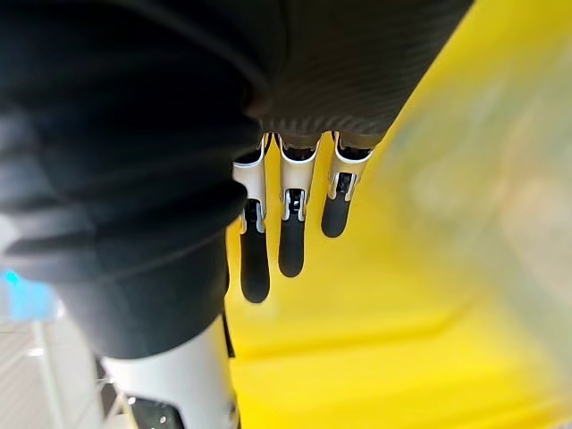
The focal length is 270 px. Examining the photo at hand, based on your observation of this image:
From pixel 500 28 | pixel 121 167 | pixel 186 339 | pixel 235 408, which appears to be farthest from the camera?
pixel 500 28

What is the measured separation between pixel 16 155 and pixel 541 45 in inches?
9.96

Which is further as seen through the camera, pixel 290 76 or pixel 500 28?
pixel 500 28

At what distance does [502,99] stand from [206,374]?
231 mm

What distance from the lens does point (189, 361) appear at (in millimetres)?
70

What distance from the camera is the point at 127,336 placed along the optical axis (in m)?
0.06

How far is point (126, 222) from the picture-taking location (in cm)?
4.9

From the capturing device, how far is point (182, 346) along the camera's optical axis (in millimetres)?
67

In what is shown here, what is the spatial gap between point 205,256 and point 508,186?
0.740 ft

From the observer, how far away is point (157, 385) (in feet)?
0.23

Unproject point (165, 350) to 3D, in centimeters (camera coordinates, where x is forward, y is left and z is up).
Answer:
(6.6, 2.7, -3.0)

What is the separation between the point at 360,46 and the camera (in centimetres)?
5.4

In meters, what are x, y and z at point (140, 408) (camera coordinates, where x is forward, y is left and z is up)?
(0.070, 0.036, -0.047)

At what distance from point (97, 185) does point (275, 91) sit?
4.2 cm

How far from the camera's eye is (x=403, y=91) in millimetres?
71

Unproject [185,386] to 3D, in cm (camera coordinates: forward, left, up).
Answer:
(7.2, 2.5, -4.2)

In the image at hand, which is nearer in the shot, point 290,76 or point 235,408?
point 290,76

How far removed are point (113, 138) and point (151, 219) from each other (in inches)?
0.61

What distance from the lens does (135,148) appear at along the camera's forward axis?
0.04 m

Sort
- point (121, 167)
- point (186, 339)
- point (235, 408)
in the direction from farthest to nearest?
point (235, 408) → point (186, 339) → point (121, 167)

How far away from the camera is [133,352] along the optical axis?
0.210ft

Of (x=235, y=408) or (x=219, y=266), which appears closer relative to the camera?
(x=219, y=266)

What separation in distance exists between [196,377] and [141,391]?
13 millimetres
